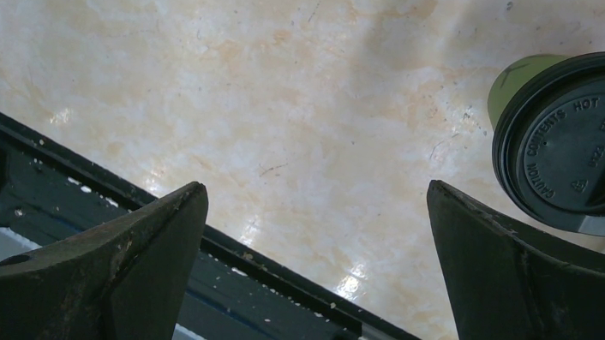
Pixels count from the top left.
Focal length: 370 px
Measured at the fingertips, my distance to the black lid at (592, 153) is 0.13 meters.
